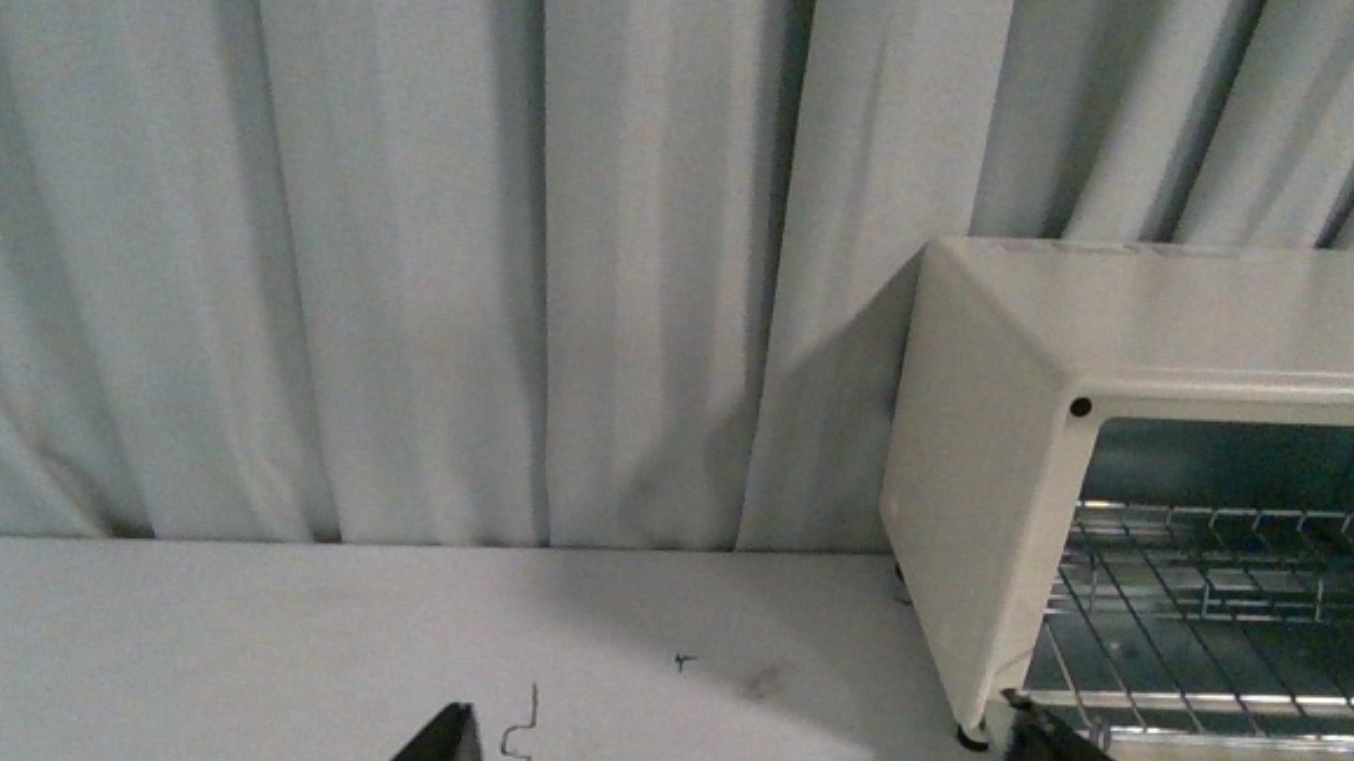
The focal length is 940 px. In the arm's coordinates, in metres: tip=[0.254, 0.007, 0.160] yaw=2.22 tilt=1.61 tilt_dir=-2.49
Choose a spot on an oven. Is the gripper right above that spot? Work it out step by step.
Oven: at (992, 457)
Spot straight below the gripper: below the picture
Gap right in the picture ≈ 0.146 m
Gap up in the picture ≈ 0.281 m
Picture right, in the arm's axes = (cos(yaw), sin(yaw)) = (cos(2.22), sin(2.22)) = (-0.605, 0.797)
Picture up, in the arm's axes = (-sin(yaw), cos(yaw)) = (-0.797, -0.605)
Move = gap right · picture right + gap up · picture up = 0.146 · (-0.605, 0.797) + 0.281 · (-0.797, -0.605) = (-0.312, -0.054) m
Target = tip + move = (0.254, 0.007) + (-0.312, -0.054) = (-0.058, -0.047) m
Distance to move = √((-0.312)² + (-0.054)²) = 0.317 m
Lined up (within 0.02 m)? 0.317 ≥ 0.02, so no
